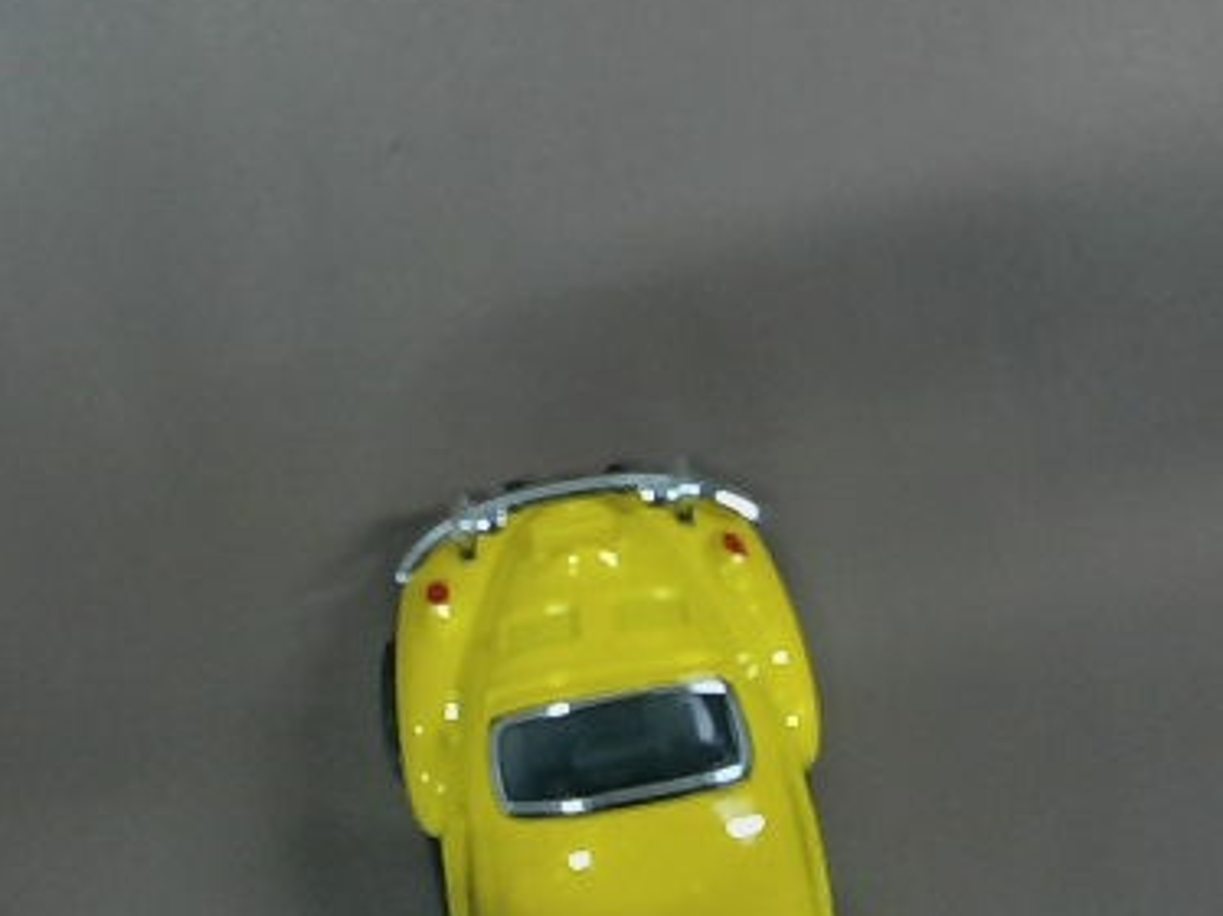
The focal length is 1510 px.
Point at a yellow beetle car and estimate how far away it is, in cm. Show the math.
Location: (600, 691)
Edges: (445, 893), (817, 842)
Apparent size = √((817 - 445)² + (893 - 842)²) = 375 px
True size ≈ 3.9 cm
Distance from the camera = focal length · true size / apparent size = 1510 · 3.9 / 375 = 15.7 cm
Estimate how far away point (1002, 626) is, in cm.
18.5
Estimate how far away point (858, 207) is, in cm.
17.4
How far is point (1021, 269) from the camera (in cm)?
17.6
